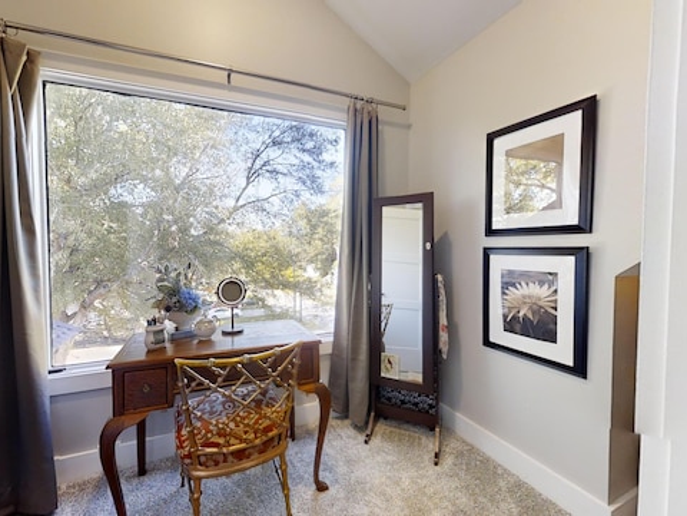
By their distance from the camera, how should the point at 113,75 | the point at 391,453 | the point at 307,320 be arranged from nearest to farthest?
the point at 113,75 → the point at 391,453 → the point at 307,320

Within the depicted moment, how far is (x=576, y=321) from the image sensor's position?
1.69 metres

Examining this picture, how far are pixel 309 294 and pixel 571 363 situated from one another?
1.54 meters

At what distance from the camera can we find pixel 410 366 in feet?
7.37

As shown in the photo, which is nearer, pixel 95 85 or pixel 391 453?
pixel 95 85

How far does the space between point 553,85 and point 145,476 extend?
9.53 feet

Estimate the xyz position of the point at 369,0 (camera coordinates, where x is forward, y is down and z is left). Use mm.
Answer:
(2125, -1607, -146)

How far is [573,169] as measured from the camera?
1.70 metres

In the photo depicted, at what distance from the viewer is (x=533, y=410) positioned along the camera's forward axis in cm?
188

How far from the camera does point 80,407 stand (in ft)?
5.39

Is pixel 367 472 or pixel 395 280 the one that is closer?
pixel 367 472

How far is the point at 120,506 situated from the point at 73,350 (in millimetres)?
886

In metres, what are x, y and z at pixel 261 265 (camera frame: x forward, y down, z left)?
(2.26, 0.05, 0.59)

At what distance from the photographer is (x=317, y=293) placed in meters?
2.51

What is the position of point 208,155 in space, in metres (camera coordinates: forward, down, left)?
(2.04, -0.66, 0.88)

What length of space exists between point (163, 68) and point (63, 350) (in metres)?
1.69

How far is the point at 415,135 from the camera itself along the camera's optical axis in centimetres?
258

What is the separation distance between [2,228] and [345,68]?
221 cm

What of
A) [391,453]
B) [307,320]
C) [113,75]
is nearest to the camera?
[113,75]

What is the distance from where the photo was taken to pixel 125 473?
170 cm

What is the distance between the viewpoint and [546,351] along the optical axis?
1.80m

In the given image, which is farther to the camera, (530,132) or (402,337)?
(402,337)

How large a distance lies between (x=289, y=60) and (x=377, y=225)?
1.22 metres
